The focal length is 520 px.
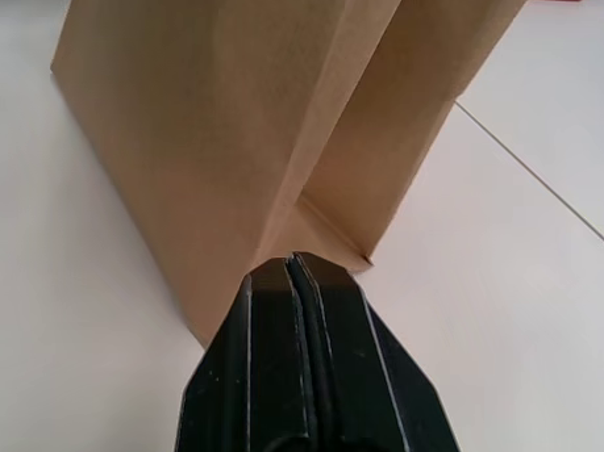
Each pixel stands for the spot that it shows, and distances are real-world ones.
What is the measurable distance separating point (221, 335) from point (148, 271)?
14.7cm

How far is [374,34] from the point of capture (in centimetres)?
13.0

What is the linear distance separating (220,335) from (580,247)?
0.944 ft

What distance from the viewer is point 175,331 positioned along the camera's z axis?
0.624 feet

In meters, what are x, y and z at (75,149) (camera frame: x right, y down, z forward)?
(-0.110, -0.038, 0.245)

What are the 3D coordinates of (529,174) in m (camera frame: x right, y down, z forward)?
(0.143, -0.033, 0.342)

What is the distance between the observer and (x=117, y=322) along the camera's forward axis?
189mm

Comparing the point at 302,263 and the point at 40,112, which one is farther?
the point at 40,112

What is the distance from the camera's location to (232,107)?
0.495 ft

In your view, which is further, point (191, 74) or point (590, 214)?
point (590, 214)

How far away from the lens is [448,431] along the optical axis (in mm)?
61

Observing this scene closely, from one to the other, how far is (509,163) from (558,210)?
43 mm

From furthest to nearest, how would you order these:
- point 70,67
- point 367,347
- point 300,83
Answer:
point 70,67 > point 300,83 > point 367,347

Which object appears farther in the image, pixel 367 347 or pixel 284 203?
pixel 284 203

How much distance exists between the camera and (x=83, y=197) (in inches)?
8.88

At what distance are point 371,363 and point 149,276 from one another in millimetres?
158

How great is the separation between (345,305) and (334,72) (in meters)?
0.07

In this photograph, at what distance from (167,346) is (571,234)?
0.24 meters

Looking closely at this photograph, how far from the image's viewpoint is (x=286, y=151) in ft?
0.45

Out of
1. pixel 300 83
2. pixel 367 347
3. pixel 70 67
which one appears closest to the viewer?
pixel 367 347

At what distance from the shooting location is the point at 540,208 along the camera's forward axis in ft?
1.05

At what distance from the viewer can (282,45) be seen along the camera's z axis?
0.13 meters

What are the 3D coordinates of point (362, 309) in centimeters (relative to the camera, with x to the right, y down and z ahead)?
(0.8, 1.2, 7.2)
